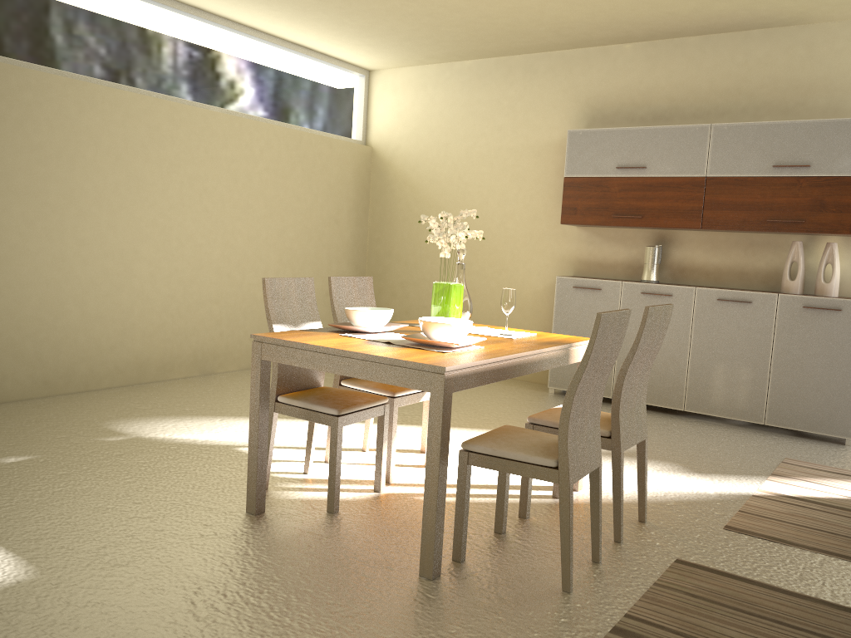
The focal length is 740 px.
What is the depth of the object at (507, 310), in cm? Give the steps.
Endpoints: (508, 287), (508, 336)
True span ≈ 24.0 cm
Span in pixels = 336 - 287 = 49 px
Depth = focal length × true span / span in pixels = 740 × 24.0 / 49 = 362.4 cm
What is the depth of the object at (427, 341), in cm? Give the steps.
Endpoints: (403, 336), (483, 341)
True span ≈ 33.9 cm
Span in pixels = √((483 - 403)² + (341 - 336)²) = 80 px
Depth = focal length × true span / span in pixels = 740 × 33.9 / 80 = 313.6 cm
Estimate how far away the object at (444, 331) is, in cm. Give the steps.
Endpoints: (419, 321), (471, 325)
True span ≈ 22.3 cm
Span in pixels = √((471 - 419)² + (325 - 321)²) = 52 px
Depth = focal length × true span / span in pixels = 740 × 22.3 / 52 = 317.3 cm
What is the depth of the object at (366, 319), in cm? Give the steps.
Endpoints: (345, 313), (393, 313)
True span ≈ 22.9 cm
Span in pixels = 393 - 345 = 48 px
Depth = focal length × true span / span in pixels = 740 × 22.9 / 48 = 353.0 cm
